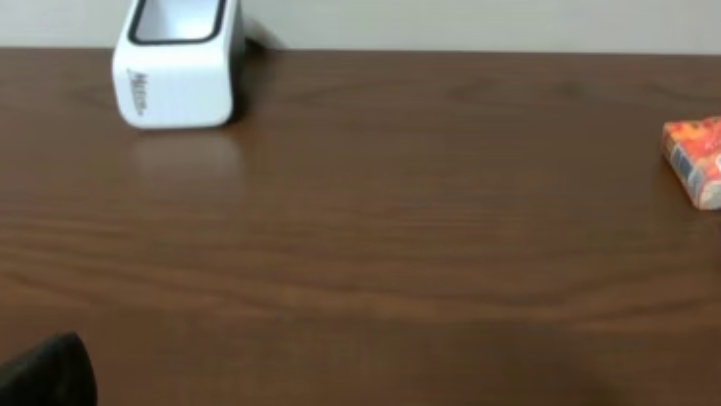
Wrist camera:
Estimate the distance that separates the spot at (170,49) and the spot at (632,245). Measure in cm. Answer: 34.7 cm.
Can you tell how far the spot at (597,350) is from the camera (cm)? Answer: 30.3 cm.
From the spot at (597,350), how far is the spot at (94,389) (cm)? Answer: 25.8 cm.
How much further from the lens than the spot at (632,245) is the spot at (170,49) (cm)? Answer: 10.6 cm.
